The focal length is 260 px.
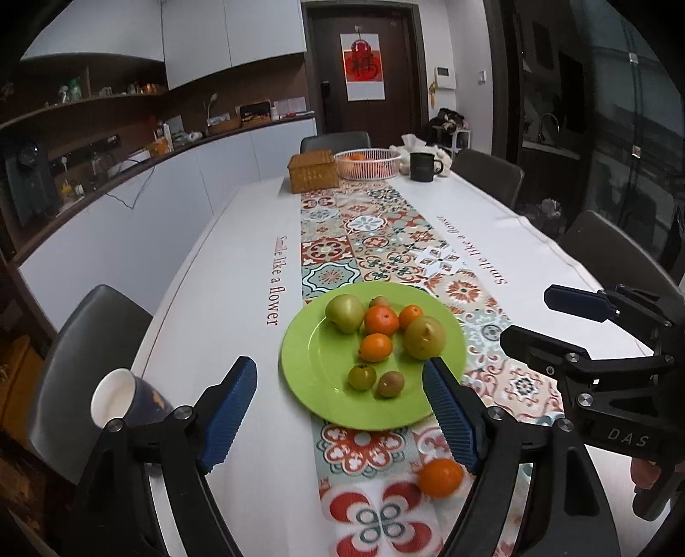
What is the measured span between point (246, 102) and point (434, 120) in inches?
59.87

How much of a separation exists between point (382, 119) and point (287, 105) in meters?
0.853

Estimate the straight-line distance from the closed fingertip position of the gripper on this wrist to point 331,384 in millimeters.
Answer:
160

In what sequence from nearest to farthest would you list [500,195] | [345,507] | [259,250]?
[345,507] → [259,250] → [500,195]

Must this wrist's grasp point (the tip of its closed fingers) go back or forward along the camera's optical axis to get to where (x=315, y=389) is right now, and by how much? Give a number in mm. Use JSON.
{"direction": "forward", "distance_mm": 133}

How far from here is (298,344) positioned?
1.021 feet

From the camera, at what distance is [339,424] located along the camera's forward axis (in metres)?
0.225

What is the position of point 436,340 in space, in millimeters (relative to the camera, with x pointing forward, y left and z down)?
(263, -102, 52)

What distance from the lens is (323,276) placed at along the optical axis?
1.455 ft

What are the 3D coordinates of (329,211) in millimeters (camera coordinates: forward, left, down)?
(661, 25, -205)

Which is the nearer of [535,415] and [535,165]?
[535,415]

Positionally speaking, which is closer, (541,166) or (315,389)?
(315,389)

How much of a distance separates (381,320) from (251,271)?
11.43 inches

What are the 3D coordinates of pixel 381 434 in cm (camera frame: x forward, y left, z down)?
(23.2, -4.2, 14.1)

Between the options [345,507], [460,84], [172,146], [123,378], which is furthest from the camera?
[460,84]

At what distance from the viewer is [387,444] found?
22.2 centimetres

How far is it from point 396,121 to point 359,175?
1.638m

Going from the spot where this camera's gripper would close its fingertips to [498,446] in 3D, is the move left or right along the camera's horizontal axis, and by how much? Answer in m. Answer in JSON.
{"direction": "right", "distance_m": 0.048}

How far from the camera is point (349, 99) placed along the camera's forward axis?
180.0cm

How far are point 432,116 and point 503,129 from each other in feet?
2.258

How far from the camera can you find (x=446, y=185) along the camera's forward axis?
0.779 metres

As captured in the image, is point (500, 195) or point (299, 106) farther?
point (299, 106)

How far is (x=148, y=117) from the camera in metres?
1.318

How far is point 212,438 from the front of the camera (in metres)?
0.069

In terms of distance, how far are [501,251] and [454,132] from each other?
1726 mm

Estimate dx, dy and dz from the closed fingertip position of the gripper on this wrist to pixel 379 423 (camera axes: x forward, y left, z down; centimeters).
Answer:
(9.2, -3.8, 8.8)

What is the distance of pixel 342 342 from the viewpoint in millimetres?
322
